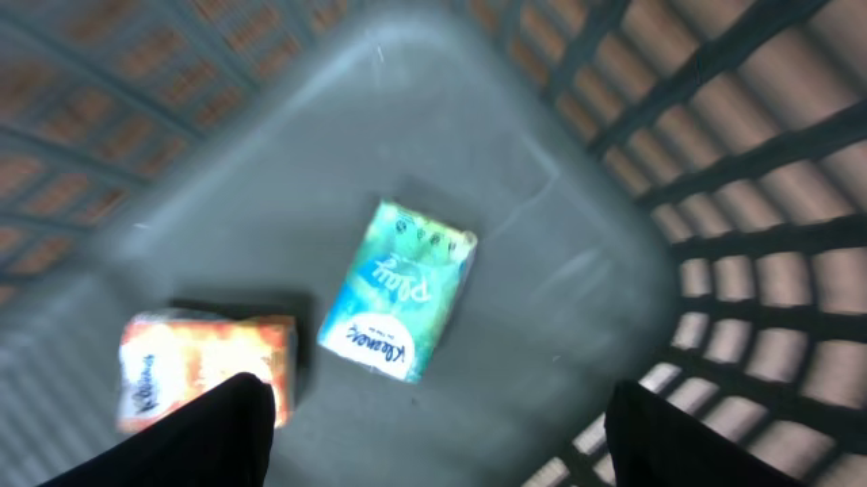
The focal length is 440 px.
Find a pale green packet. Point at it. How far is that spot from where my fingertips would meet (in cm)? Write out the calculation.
Where the fingertips would meet: pixel (431, 400), depth ~ 9.5 cm
Pale green packet: pixel (384, 325), depth ~ 20.4 cm
Ahead = object depth - fingertip depth = 20.4 - 9.5 = 10.9 cm
Right of the fingertips ~ -2.3 cm
Down from the fingertips ~ 0.3 cm
Total distance = sqrt(ahead**2 + right**2 + down**2) = sqrt(10.9**2 + (-2.3)**2 + 0.3**2) = 11.1 cm
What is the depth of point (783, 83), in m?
0.12
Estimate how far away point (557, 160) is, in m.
0.23
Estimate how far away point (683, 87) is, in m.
0.15
